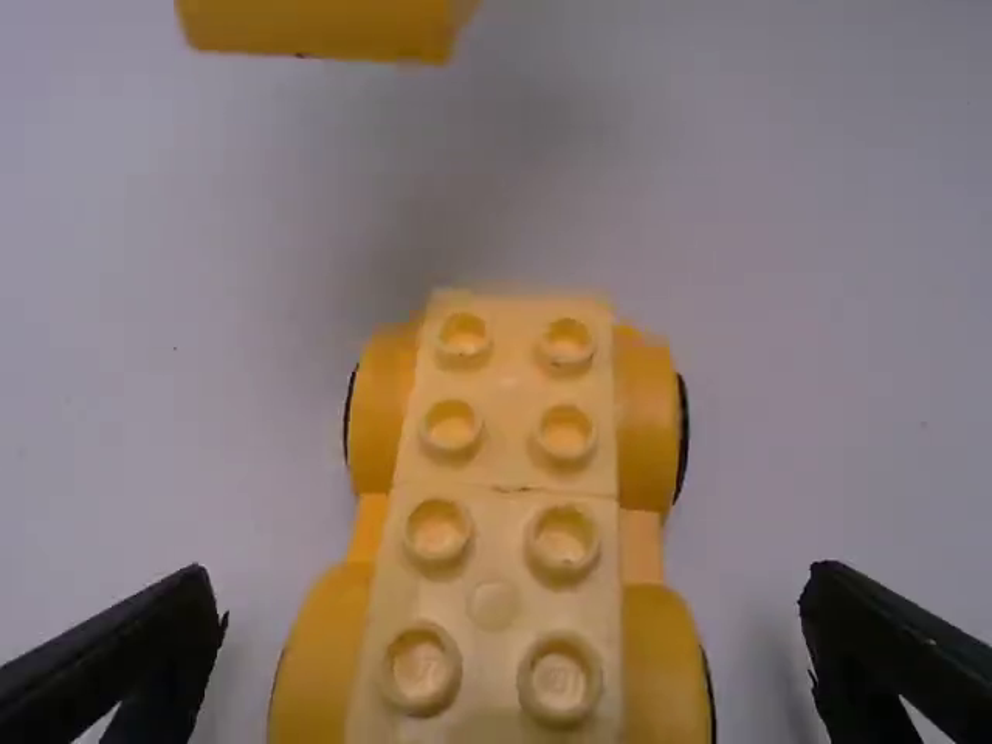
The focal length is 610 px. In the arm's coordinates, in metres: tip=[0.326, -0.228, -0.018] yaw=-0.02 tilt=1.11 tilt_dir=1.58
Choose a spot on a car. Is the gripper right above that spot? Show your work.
Car: at (493, 543)
Where the gripper would land: (512, 597)
Error right in the picture ≈ -0.001 m
Error up in the picture ≈ 0.001 m
Picture right, in the arm's axes = (cos(yaw), sin(yaw)) = (cos(-0.02), sin(-0.02)) = (1.000, -0.020)
Picture up, in the arm's axes = (-sin(yaw), cos(yaw)) = (0.020, 1.000)
Move = error right * picture right + error up * picture up = -0.001 * (1.000, -0.020) + 0.001 * (0.020, 1.000) = (-0.001, 0.001) m
New position = tip + move = (0.326, -0.228) + (-0.001, 0.001) = (0.325, -0.227) m
Length of the move = sqrt((-0.001)^2 + 0.001^2) = 0.001 m
Lined up (within 0.02 m)? 0.001 < 0.02, so yes
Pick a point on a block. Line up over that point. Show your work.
Block: at (316, 27)
Where the gripper would land: (512, 597)
Error right in the picture ≈ -0.020 m
Error up in the picture ≈ 0.048 m
Picture right, in the arm's axes = (cos(yaw), sin(yaw)) = (cos(-0.02), sin(-0.02)) = (1.000, -0.020)
Picture up, in the arm's axes = (-sin(yaw), cos(yaw)) = (0.020, 1.000)
Move = error right * picture right + error up * picture up = -0.020 * (1.000, -0.020) + 0.048 * (0.020, 1.000) = (-0.019, 0.048) m
New position = tip + move = (0.326, -0.228) + (-0.019, 0.048) = (0.307, -0.180) m
Length of the move = sqrt((-0.019)^2 + 0.048^2) = 0.052 m
Lined up before moving (within 0.02 m)? 0.052 >= 0.02, so no
